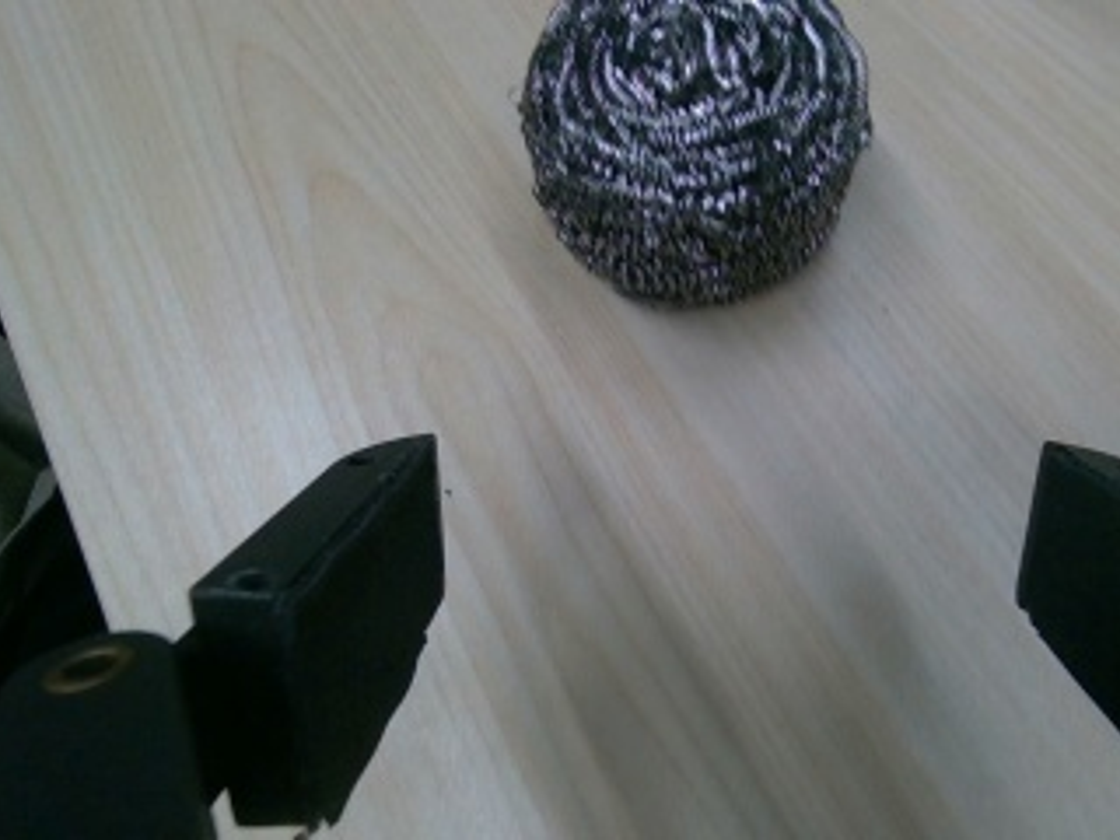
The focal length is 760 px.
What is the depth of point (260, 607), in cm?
6.0
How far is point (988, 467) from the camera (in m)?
0.135
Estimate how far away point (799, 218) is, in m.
0.125
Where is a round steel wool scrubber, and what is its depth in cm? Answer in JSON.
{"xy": [698, 96], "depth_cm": 11.5}
